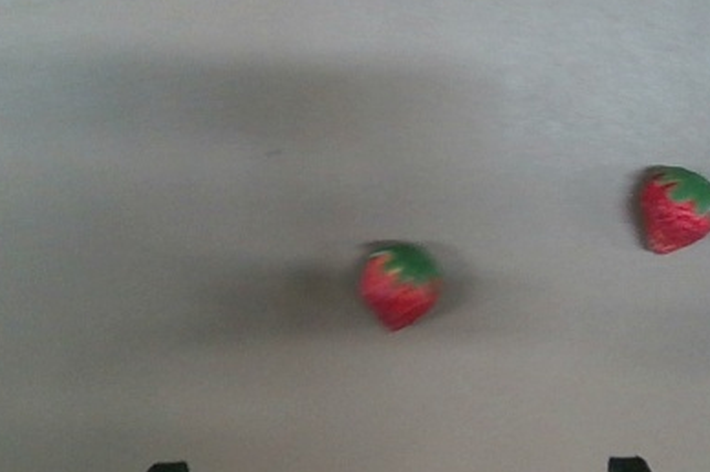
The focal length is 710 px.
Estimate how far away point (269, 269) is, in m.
0.302
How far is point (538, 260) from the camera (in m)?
0.303
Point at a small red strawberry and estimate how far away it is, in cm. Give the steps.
Position in the image: (399, 275)
Opposite edges: (368, 306), (433, 257)
Size in pixels = sqrt((433 - 368)^2 + (306 - 257)^2) = 81 px
Actual size ≈ 3.4 cm
Distance from the camera = focal length * actual size / size in pixels = 710 * 3.4 / 81 = 29.8 cm
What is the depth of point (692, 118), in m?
0.292
